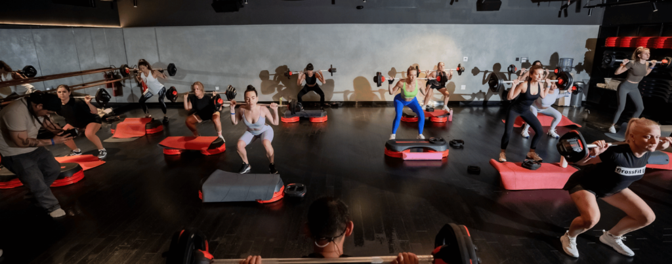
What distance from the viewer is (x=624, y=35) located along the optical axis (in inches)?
298

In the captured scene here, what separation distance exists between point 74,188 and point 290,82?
5.70 m

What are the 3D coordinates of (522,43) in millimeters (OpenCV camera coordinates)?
(4763, -2260, 8312)

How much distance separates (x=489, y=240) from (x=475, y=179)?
133 centimetres

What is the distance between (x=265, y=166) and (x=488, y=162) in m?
3.17

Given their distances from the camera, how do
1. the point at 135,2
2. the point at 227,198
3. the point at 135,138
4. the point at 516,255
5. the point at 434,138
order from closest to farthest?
the point at 516,255, the point at 227,198, the point at 434,138, the point at 135,138, the point at 135,2

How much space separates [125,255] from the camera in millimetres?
2691

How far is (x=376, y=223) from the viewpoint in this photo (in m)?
3.13

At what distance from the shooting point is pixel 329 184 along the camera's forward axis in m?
3.97

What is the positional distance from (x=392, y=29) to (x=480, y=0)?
220cm

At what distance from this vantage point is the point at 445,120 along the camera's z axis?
6949 millimetres

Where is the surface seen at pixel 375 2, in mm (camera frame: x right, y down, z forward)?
(1000, -3255, 8203)

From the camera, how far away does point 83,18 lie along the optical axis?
7625mm

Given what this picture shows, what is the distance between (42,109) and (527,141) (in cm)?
653

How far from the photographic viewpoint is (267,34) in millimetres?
8445

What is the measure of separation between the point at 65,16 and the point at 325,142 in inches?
258

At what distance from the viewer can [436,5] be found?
8.17 m

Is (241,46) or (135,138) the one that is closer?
(135,138)

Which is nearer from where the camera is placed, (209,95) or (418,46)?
(209,95)

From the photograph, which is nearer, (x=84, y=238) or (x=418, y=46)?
(x=84, y=238)

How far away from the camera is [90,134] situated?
478 cm

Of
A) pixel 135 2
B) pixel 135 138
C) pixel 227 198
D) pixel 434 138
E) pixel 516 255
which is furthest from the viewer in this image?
pixel 135 2

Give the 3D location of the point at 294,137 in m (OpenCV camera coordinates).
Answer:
(-0.75, 0.11, 5.93)
